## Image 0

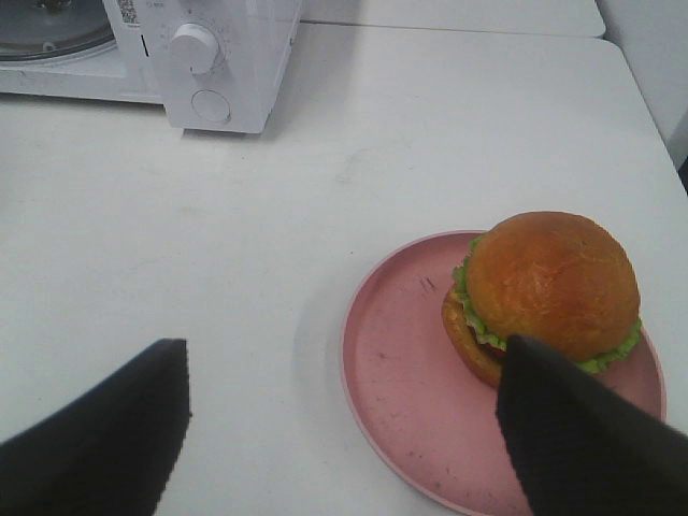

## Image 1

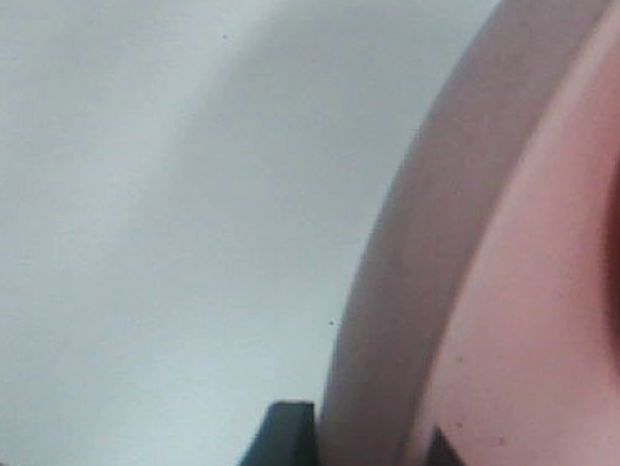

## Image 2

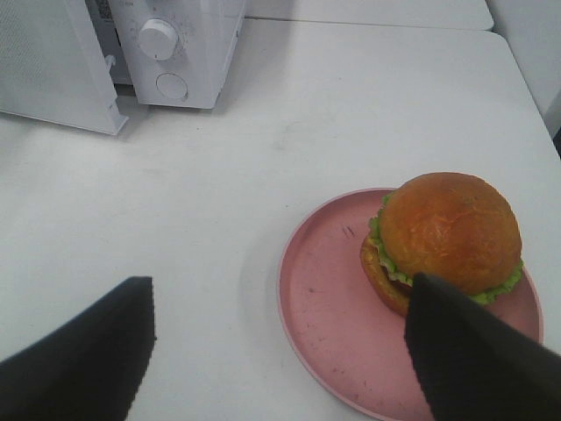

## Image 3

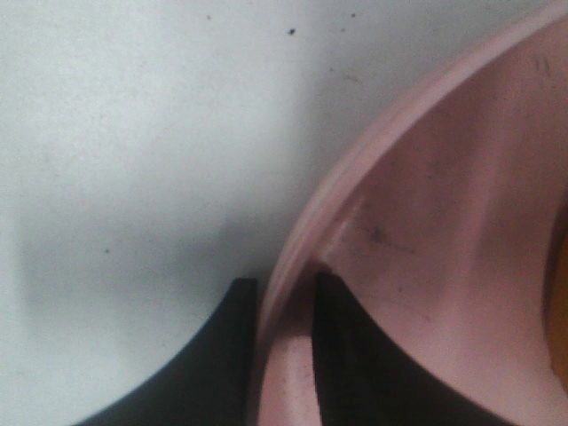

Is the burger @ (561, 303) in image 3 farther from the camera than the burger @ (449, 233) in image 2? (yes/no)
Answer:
no
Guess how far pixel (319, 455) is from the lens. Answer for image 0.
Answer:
34.1 centimetres
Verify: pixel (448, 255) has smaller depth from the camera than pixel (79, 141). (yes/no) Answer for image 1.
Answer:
yes
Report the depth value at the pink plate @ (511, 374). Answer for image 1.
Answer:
14.2 centimetres
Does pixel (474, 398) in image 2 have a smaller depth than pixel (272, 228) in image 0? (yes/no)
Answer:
yes
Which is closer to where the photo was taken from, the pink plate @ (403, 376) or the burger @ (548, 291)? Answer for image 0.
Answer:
the burger
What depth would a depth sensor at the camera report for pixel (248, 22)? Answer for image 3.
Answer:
10.3 centimetres
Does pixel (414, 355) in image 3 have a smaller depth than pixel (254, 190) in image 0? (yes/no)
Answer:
yes
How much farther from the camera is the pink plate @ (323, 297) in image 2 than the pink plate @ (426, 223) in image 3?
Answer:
25.5 centimetres
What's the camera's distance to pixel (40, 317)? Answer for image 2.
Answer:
37.0 centimetres
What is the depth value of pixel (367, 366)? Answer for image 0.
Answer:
37.6 centimetres
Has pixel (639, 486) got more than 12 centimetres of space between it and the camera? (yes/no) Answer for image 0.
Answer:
no
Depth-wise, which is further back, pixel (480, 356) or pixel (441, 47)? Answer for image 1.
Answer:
pixel (441, 47)
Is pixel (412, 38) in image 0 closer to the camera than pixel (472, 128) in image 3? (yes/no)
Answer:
no
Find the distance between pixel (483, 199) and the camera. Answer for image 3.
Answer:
12.2 centimetres
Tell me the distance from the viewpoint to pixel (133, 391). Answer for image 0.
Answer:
9.1 centimetres
